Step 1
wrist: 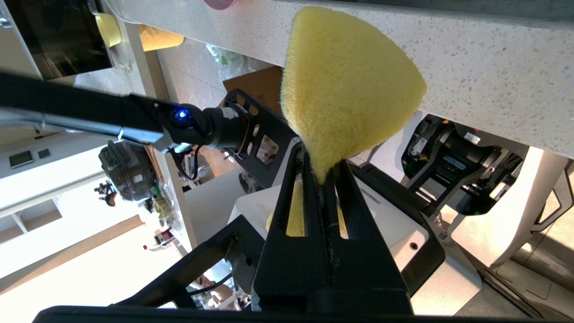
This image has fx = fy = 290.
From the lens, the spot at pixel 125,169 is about 1.39 metres away.
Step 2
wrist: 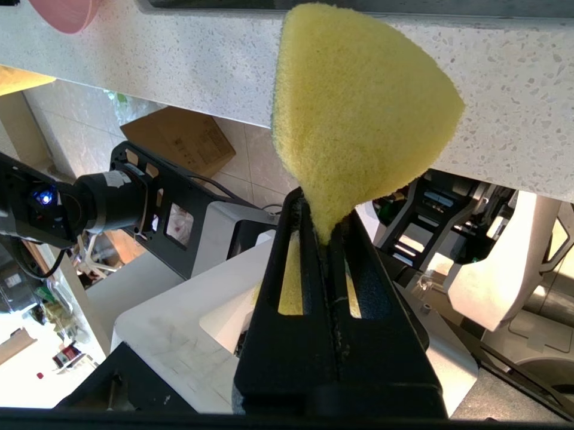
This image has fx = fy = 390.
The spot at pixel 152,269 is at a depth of 2.00 metres.
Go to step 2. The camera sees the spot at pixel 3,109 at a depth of 2.84 metres.
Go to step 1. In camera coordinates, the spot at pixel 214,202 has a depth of 2.03 metres.
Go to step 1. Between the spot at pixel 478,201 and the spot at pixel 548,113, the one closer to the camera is the spot at pixel 548,113.
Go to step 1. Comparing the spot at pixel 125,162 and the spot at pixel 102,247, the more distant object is the spot at pixel 102,247.
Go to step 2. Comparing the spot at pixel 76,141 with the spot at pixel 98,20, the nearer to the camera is the spot at pixel 98,20.
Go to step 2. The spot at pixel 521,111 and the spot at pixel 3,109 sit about 3.54 metres from each other.
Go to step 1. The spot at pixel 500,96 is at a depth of 0.27 metres.
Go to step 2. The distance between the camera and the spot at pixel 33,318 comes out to 1.54 metres.
